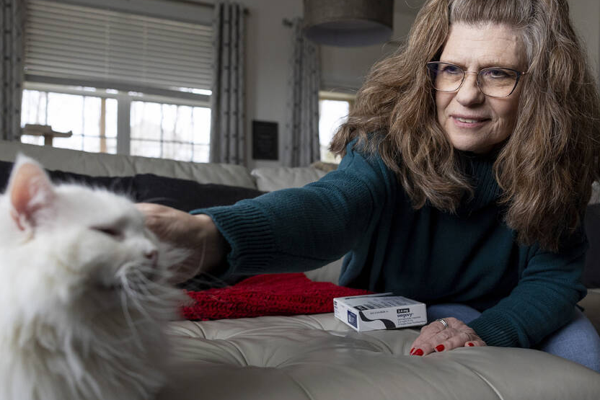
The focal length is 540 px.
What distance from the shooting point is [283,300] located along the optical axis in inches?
57.1

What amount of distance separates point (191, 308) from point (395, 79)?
74 centimetres

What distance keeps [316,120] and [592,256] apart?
11.1ft

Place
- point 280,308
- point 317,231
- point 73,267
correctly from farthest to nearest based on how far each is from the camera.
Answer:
point 280,308
point 317,231
point 73,267

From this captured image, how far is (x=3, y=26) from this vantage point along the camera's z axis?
4.37 meters

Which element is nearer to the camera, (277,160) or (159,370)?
(159,370)

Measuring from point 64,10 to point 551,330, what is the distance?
4747 millimetres

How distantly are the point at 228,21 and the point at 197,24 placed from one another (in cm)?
29

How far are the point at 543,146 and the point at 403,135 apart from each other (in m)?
0.28

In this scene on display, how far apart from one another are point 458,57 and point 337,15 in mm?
1637

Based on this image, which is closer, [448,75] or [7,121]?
[448,75]

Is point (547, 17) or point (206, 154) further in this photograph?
point (206, 154)

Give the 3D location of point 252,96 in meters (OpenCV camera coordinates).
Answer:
(-0.46, -1.00, 5.32)

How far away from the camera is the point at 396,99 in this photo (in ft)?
4.07

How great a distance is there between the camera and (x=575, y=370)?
898mm

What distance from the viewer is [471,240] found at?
1236 mm

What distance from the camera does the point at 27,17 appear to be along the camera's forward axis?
4535 millimetres

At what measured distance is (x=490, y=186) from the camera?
1.21 m

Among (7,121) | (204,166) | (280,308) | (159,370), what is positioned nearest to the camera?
(159,370)

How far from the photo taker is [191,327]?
1237 millimetres

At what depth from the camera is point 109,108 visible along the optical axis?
4.97 m

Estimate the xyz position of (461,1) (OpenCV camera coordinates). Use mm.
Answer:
(339, -416, 1166)

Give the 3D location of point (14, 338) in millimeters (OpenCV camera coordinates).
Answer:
(-246, 119, 452)
